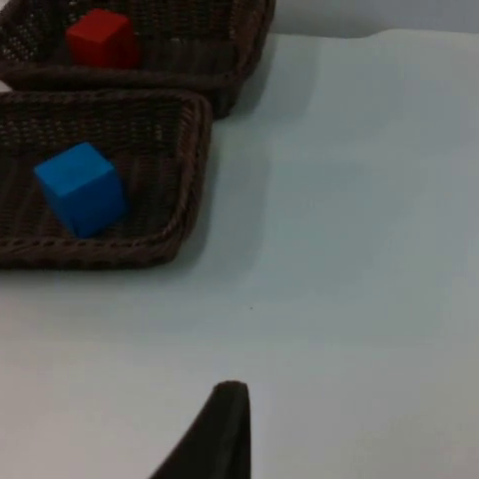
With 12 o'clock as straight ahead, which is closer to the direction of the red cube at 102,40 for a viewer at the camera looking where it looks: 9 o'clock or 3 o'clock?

9 o'clock.

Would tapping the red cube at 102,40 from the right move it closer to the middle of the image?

No.

